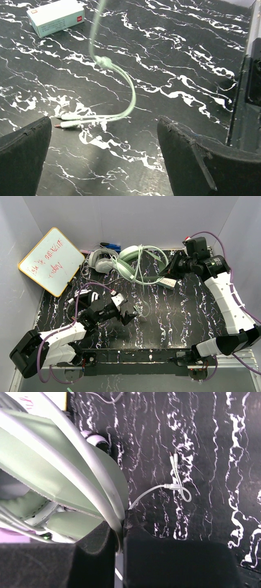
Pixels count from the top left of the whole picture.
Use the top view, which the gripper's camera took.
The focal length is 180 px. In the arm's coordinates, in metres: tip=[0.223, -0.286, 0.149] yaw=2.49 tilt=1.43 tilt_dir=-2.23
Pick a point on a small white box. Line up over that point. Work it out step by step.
Small white box: at (55, 16)
Spot straight below the gripper: (100, 158)
Error right in the image: about -0.102 m
Error up in the image: about 0.284 m
Image right, in the arm's axes = (cos(yaw), sin(yaw)) = (cos(2.49), sin(2.49)) = (-0.795, 0.606)
Image up, in the arm's axes = (-sin(yaw), cos(yaw)) = (-0.606, -0.795)
Move = error right * image right + error up * image up = -0.102 * (-0.795, 0.606) + 0.284 * (-0.606, -0.795) = (-0.091, -0.288) m
New position = tip + move = (0.223, -0.286) + (-0.091, -0.288) = (0.132, -0.574) m
Length of the move = sqrt((-0.091)^2 + (-0.288)^2) = 0.302 m
Lined up already (within 0.02 m)? 0.302 >= 0.02, so no
